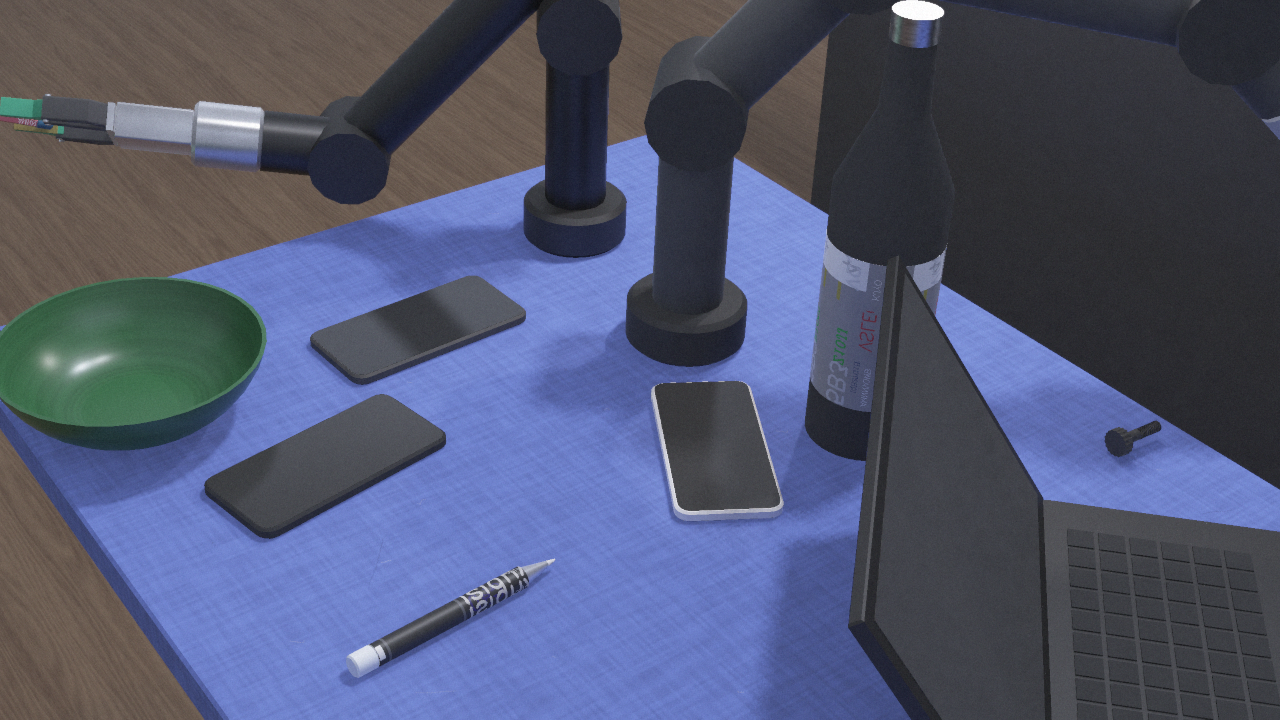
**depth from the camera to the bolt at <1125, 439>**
approximately 1.110 meters

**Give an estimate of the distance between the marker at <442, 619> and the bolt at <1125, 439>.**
approximately 0.475 meters

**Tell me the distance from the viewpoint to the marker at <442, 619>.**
approximately 0.947 meters

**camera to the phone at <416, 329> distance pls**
approximately 1.204 meters

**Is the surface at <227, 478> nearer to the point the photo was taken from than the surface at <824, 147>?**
yes

